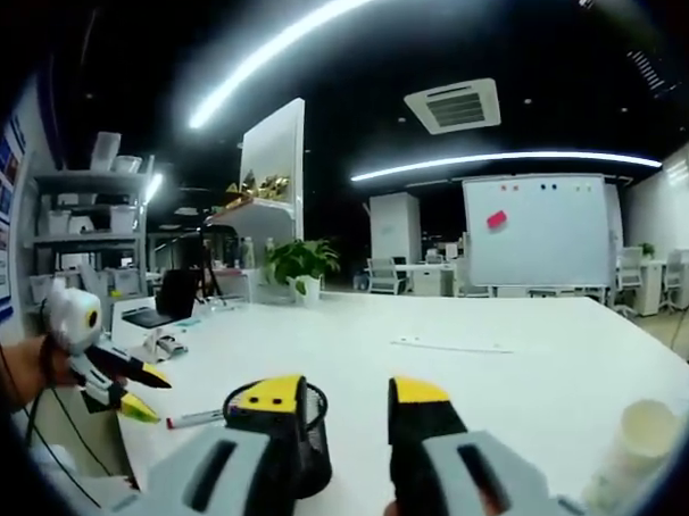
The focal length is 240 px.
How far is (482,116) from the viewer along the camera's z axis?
2038 millimetres

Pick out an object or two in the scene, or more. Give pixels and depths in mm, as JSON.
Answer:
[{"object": "marker", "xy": [197, 419], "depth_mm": 220}, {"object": "pen holder", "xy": [313, 444], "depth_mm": 147}]

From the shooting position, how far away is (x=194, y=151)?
3005mm

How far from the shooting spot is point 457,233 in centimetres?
551.8

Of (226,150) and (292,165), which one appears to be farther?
(226,150)

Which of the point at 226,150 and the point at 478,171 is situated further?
the point at 478,171

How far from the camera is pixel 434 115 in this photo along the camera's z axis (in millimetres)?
2182

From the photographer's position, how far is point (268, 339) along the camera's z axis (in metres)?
0.610

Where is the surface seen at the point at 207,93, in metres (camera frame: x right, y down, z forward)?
(-1.496, -1.793, 1.821)

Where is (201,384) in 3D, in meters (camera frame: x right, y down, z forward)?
(-0.257, 0.224, 0.327)

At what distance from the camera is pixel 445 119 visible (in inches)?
88.67

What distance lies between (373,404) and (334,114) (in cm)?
306.3

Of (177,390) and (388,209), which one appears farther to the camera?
(388,209)

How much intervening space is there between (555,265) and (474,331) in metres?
0.812

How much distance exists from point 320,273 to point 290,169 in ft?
2.458

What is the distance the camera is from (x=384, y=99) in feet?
7.477

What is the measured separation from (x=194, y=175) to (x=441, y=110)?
4259 millimetres

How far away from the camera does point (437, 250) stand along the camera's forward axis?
226.93 inches
